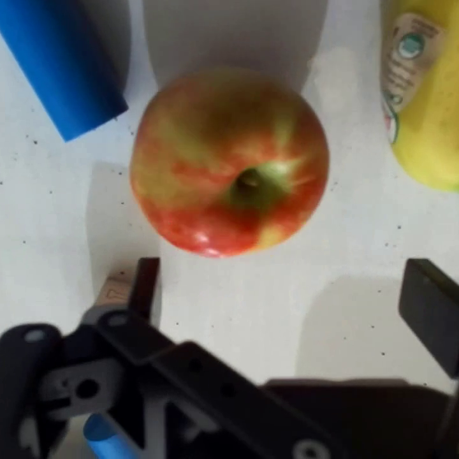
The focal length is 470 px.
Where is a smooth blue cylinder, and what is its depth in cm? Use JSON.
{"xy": [45, 27], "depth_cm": 16.6}
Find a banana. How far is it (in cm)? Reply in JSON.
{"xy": [447, 36], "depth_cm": 14.9}
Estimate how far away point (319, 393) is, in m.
0.09
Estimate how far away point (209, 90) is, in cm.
14.1
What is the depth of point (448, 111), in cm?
15.9
